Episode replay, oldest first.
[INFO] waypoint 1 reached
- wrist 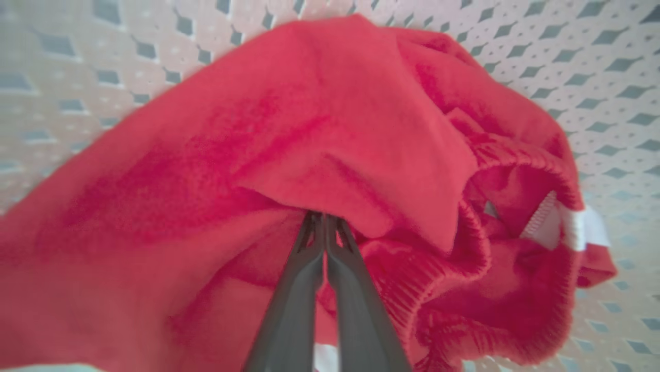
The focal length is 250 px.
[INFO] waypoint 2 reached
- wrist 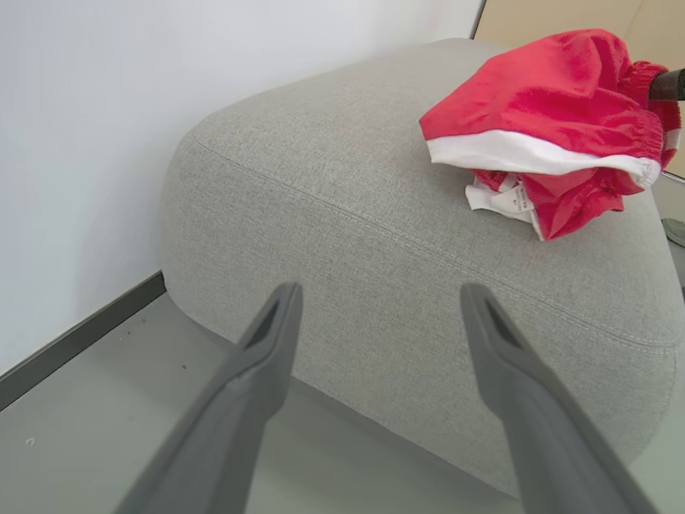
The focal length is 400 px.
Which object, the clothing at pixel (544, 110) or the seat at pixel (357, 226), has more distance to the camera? the seat
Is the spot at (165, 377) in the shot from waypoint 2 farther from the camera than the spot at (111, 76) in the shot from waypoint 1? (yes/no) yes
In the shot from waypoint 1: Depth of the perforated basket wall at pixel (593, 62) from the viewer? 8.2 cm
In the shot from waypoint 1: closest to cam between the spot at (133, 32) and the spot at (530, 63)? the spot at (133, 32)
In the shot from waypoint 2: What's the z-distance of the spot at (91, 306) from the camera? 52.6 cm
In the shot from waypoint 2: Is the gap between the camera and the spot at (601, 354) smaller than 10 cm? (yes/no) no
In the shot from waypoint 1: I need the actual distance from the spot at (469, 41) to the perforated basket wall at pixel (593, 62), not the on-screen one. 4.5 cm
